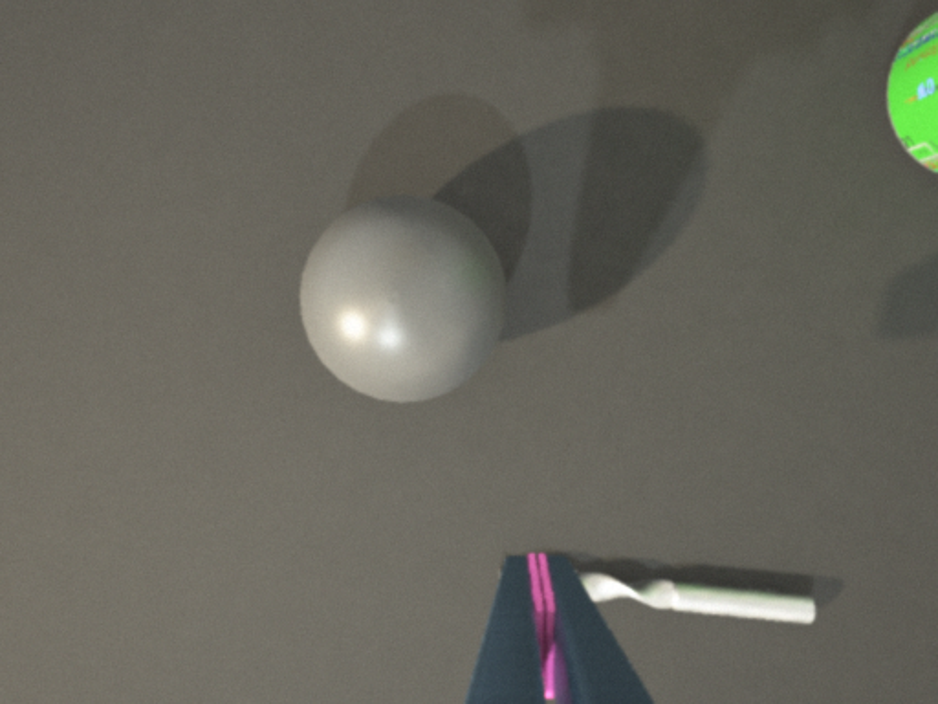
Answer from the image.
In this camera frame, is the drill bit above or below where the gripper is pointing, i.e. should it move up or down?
down
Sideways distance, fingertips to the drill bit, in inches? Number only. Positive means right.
2.3
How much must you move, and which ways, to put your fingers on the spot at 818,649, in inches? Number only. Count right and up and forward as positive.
[3.8, -2.2, 3.0]
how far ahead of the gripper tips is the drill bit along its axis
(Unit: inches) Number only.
2.7
